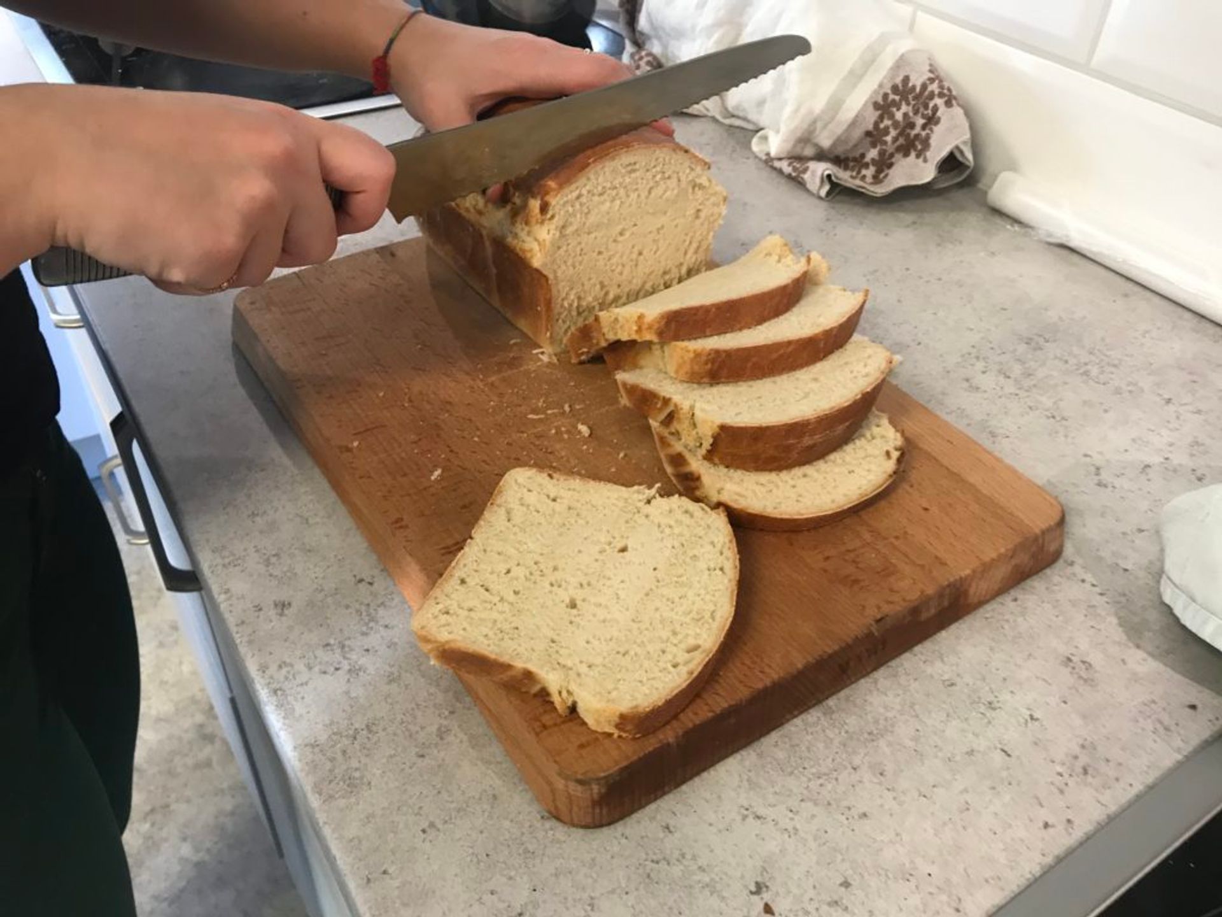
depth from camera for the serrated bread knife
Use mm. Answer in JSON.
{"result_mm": 555}
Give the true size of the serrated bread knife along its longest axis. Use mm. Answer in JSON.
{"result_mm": 311}
